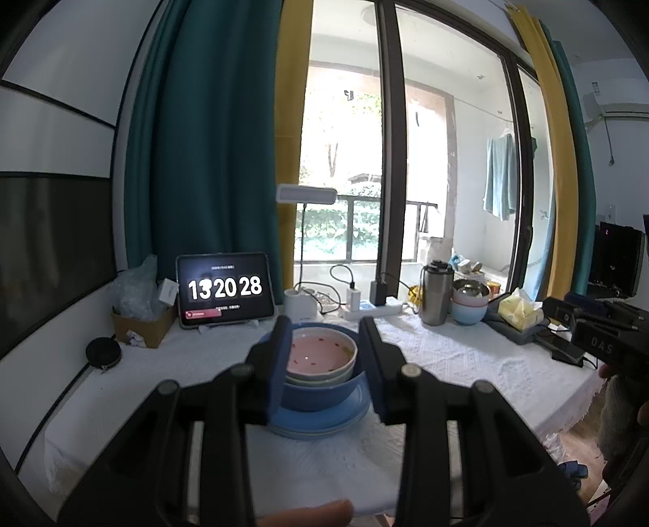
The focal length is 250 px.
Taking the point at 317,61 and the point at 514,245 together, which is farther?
the point at 317,61

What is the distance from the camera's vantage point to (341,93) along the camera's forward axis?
180.8cm

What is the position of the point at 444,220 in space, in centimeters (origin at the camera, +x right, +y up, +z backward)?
(123.3, 41.7, -228.2)

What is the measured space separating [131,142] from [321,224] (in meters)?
1.850

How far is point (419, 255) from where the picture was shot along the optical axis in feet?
8.056

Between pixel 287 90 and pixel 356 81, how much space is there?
176.7 cm

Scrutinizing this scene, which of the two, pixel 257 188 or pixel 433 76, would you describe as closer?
pixel 257 188

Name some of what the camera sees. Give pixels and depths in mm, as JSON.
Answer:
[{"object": "blue plate", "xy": [324, 424], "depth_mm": 275}, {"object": "pink bowl", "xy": [322, 354], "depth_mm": 351}, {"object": "white tablecloth", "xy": [446, 357], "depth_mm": 452}, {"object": "large blue bowl", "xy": [320, 393], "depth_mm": 255}]

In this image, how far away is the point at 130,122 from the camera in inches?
16.23

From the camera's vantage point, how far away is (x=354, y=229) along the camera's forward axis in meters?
2.266

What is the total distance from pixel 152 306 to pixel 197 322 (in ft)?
0.403

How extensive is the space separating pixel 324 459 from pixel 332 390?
3.84 inches

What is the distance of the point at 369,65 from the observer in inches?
68.93

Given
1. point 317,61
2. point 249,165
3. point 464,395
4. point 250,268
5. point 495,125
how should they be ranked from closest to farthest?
point 464,395, point 249,165, point 250,268, point 317,61, point 495,125

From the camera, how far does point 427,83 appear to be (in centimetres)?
191.9

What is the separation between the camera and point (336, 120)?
6.151ft

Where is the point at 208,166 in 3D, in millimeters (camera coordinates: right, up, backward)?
(-288, 241, -549)

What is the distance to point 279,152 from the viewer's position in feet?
1.863
